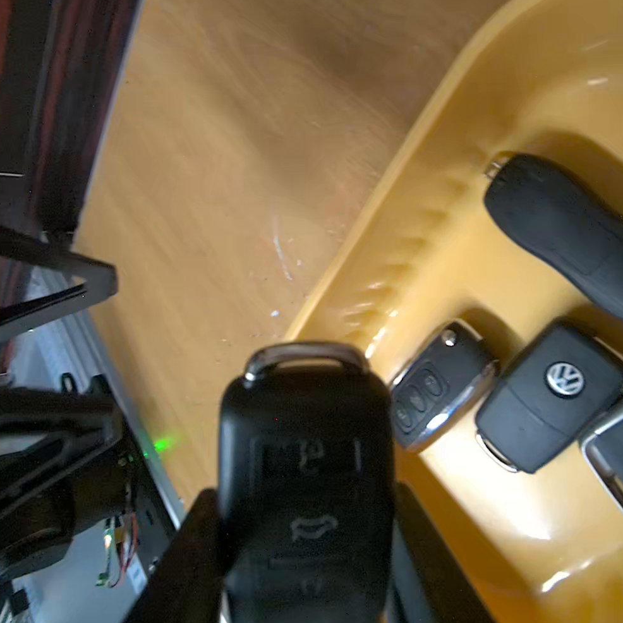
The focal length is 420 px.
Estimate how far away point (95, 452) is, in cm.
13.2
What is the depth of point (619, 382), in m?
0.154
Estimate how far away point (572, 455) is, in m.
0.178
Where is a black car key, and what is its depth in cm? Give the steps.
Location: (306, 470)
Edge pixels: (217, 496), (394, 496)
Apparent size = 394 - 217 = 177 px
Actual size ≈ 3.1 cm
Distance from the camera = focal length × actual size / apparent size = 420 × 3.1 / 177 = 7.4 cm
